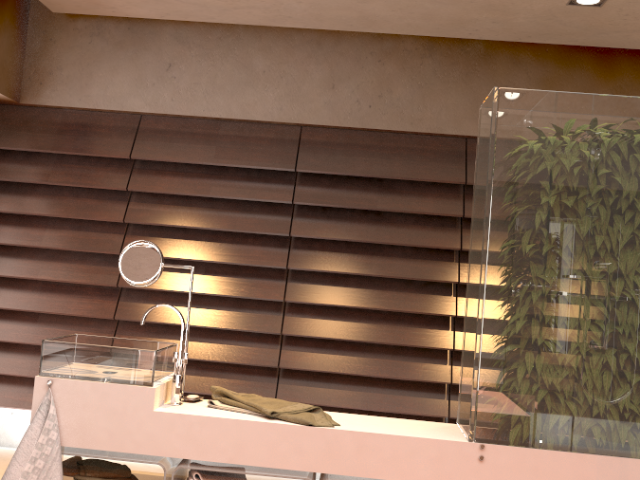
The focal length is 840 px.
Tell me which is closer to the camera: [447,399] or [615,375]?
[615,375]

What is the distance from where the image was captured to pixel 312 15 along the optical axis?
14.7 feet

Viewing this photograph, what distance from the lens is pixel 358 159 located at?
490cm

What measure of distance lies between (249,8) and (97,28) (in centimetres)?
115

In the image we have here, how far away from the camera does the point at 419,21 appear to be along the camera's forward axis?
14.6ft

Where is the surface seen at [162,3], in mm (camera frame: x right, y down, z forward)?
(-847, -1273, 4476)

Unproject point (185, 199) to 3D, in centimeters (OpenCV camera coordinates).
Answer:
(-80, -24, 499)

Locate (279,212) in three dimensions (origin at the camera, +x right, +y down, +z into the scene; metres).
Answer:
(-0.24, -0.17, 4.94)

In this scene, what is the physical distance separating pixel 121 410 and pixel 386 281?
7.55 ft

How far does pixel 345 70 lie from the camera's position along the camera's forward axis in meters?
4.96

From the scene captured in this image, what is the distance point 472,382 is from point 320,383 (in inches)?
83.5

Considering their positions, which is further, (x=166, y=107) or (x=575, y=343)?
(x=166, y=107)

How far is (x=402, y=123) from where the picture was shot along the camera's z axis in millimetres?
4926

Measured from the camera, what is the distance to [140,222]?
16.1 ft

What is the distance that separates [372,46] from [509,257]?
8.05ft

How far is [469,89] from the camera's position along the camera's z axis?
194 inches

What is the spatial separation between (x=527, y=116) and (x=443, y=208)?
1983 millimetres

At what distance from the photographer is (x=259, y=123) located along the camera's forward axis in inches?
199

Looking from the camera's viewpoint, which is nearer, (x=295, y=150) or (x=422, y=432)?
(x=422, y=432)

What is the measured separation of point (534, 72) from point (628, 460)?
2711 millimetres

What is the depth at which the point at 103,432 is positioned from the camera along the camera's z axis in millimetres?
2891
